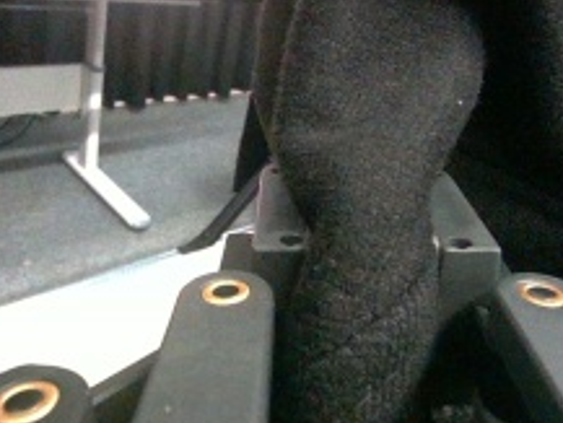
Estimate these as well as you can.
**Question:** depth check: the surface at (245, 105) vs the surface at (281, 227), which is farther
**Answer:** The surface at (245, 105)

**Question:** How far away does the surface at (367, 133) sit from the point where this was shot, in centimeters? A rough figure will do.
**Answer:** Approx. 8 centimeters

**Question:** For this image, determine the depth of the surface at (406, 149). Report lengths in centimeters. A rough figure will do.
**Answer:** Approx. 8 centimeters

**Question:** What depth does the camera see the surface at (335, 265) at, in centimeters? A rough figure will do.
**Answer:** Approx. 7 centimeters

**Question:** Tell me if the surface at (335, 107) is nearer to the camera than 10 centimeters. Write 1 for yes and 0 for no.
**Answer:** 1

